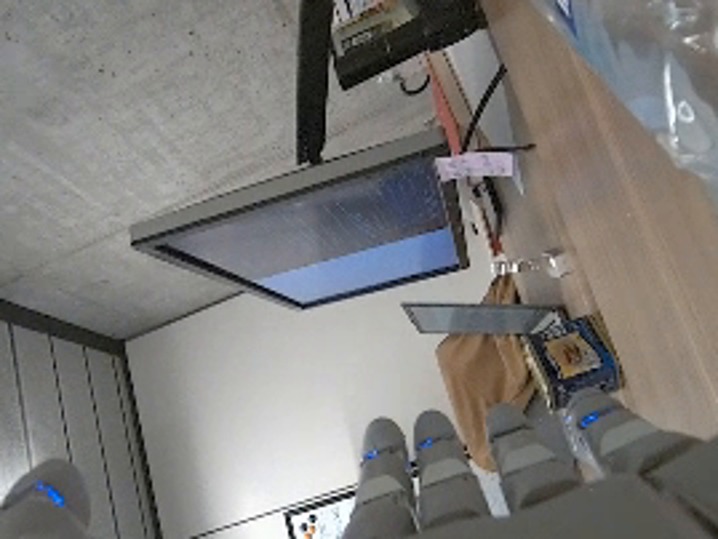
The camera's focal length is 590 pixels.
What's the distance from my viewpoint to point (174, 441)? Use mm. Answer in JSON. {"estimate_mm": 2478}
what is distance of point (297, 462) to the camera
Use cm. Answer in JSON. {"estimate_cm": 233.9}
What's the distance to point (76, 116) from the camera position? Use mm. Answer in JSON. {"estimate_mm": 1418}
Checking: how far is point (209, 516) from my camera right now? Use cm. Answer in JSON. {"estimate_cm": 234.4}
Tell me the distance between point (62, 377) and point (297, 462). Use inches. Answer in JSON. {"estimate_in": 38.1}
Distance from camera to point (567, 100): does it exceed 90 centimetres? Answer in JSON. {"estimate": false}
